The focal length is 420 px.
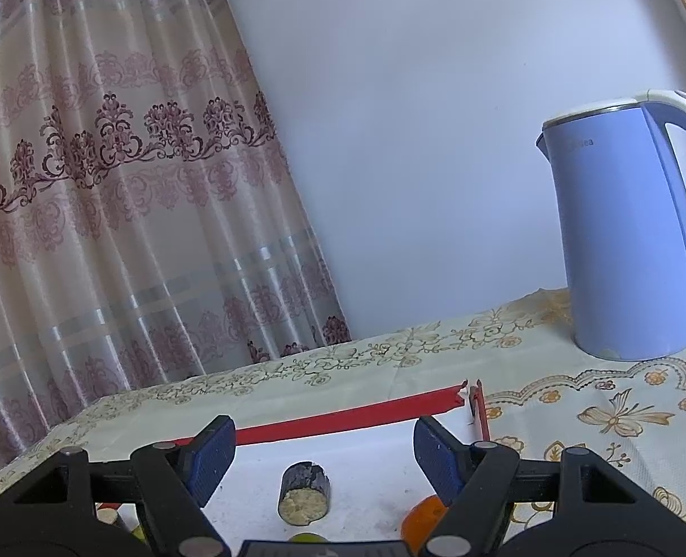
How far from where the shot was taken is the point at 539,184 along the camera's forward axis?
89.9 centimetres

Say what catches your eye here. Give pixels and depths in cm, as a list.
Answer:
- kettle (634,241): 30.2 cm

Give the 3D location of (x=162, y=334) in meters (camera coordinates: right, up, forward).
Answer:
(-0.479, -0.142, 1.049)

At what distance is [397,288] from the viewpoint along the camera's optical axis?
1251mm

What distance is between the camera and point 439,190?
107.0cm

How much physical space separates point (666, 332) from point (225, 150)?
48.66 inches

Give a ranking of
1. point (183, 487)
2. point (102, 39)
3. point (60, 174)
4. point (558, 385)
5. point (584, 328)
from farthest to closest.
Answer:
point (102, 39)
point (60, 174)
point (584, 328)
point (558, 385)
point (183, 487)

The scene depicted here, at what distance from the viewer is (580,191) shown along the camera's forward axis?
332mm

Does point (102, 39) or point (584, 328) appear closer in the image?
point (584, 328)

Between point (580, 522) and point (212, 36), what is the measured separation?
156.5cm

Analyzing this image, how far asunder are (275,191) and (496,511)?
4.480 feet

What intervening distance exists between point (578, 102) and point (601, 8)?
23.6 cm

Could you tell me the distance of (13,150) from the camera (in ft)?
2.710

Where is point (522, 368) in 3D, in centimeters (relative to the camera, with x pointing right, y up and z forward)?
(17.9, -8.5, 38.6)

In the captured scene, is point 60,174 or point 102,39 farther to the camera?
point 102,39

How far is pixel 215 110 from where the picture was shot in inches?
48.13

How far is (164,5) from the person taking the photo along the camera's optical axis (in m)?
1.144

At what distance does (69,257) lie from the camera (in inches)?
34.30
